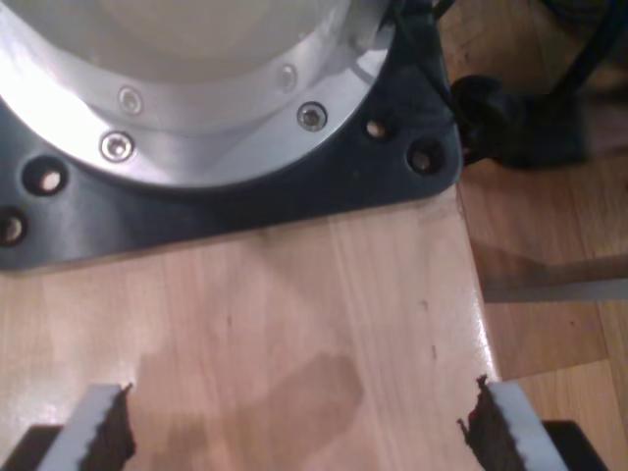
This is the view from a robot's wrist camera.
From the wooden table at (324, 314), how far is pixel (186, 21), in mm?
roughly 93 mm

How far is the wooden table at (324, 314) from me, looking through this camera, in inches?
roughly 7.0 in

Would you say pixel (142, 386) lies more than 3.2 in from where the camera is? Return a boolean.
true

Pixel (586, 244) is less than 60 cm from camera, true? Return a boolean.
false

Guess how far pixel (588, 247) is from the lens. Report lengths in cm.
roughly 95.6 cm

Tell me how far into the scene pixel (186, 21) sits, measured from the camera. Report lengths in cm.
roughly 11.7 cm

